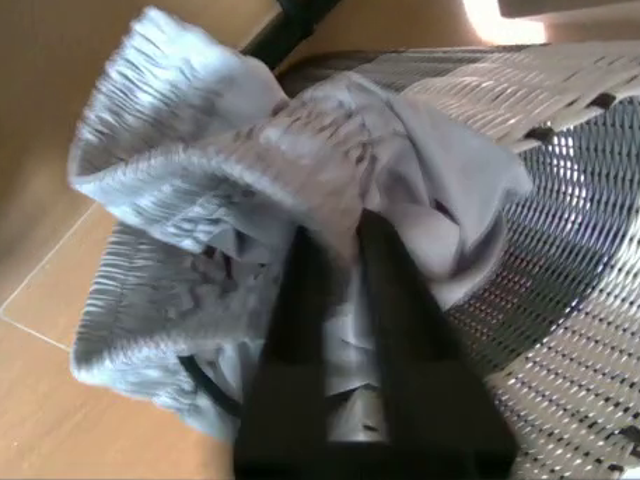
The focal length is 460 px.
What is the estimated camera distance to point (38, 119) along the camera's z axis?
471 mm

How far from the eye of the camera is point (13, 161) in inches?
18.71

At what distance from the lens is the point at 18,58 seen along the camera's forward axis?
1.456ft

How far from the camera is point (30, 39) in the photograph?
443 millimetres

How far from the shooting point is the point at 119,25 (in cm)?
47.3

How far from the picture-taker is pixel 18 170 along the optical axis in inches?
18.91

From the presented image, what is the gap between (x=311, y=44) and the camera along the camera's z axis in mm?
587
